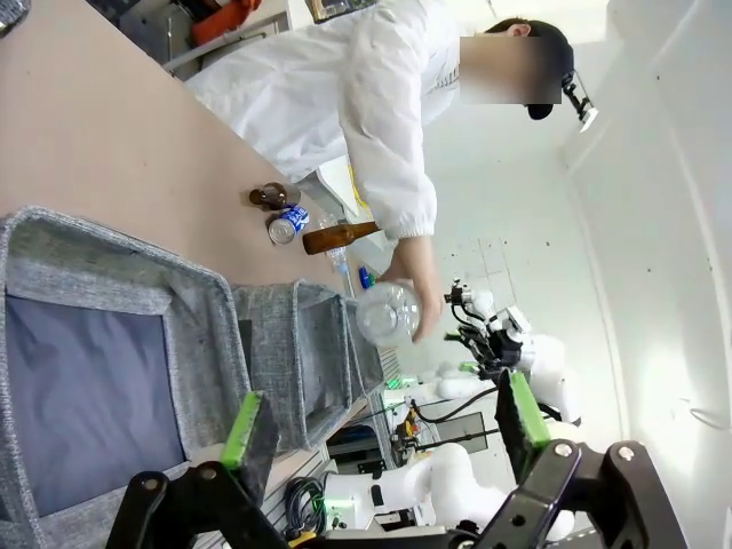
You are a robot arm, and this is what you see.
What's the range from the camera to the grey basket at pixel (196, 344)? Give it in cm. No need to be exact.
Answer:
The grey basket at pixel (196, 344) sits about 43 centimetres away.
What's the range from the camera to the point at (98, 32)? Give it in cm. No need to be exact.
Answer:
The point at (98, 32) sits about 34 centimetres away.
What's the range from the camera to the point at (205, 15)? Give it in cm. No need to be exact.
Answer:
The point at (205, 15) sits about 180 centimetres away.
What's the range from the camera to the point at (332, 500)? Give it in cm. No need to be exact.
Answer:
The point at (332, 500) sits about 96 centimetres away.
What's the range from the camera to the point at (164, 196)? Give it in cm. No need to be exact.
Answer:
The point at (164, 196) sits about 44 centimetres away.
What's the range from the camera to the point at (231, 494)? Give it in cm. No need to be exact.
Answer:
The point at (231, 494) sits about 9 centimetres away.
